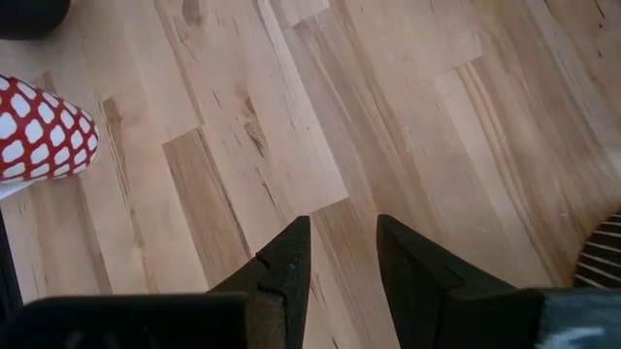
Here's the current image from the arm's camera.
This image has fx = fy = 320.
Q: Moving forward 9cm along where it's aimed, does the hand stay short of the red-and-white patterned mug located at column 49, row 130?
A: yes
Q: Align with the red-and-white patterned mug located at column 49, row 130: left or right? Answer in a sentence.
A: For alignment with the red-and-white patterned mug located at column 49, row 130, the direction of travel is left.
